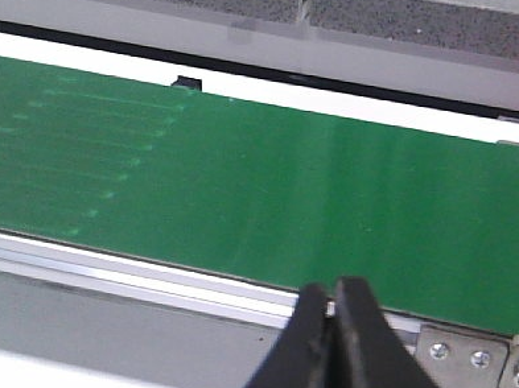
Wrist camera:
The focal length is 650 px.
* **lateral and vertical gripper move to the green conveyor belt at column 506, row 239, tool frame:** 7.7 cm right, then 6.9 cm down
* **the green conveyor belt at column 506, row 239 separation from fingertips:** 19.6 cm
